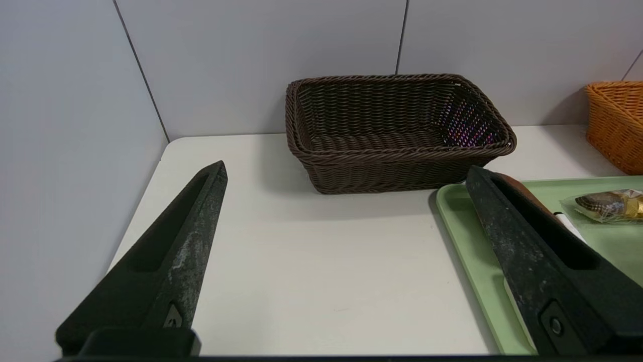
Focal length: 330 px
### Checking: how far is the dark brown wicker basket near (397,131) from my camera right now?
A) 58.0 cm
B) 375.2 cm
C) 201.4 cm
D) 108.1 cm
A)

### Point (131,176) — depth?
A) 46.4 cm
B) 22.3 cm
A)

### does point (174,49) exceed 20 cm in distance from the camera
A) Yes
B) No
A)

### Estimate the distance that separates point (174,49) and the dark brown wicker basket near (397,131).
A) 38.5 cm
B) 80.8 cm
A)

### Can you tell how far point (161,231) is from the camera?
A) 8.3 cm
B) 16.7 cm
C) 33.7 cm
A)

### Identify whichever of point (538,276) and point (218,241) lies farther from the camera.
A) point (538,276)
B) point (218,241)
B)

### From the camera's point of view, is point (87,321) more than 10 cm away?
A) Yes
B) No
B)

